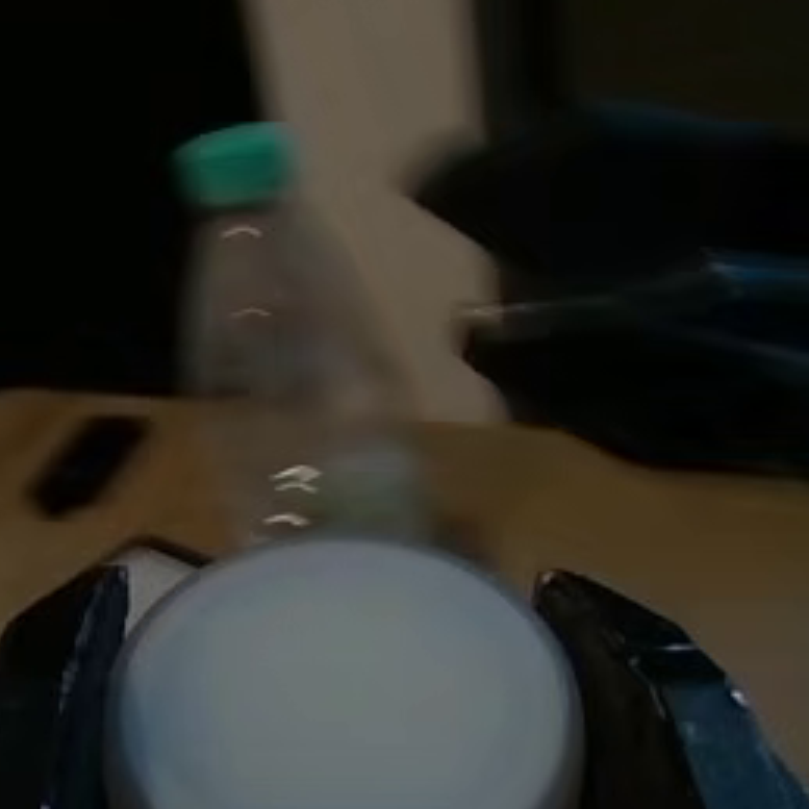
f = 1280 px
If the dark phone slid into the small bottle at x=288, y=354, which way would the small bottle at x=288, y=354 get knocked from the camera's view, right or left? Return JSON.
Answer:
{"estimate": "right"}
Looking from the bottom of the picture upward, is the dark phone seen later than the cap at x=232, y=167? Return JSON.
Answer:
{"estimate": "no"}
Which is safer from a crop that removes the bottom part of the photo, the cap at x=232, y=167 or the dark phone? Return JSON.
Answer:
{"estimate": "the cap"}
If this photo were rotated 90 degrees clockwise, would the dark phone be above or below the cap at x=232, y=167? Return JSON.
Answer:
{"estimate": "above"}
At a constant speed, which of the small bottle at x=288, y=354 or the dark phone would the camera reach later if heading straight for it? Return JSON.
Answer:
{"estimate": "the dark phone"}
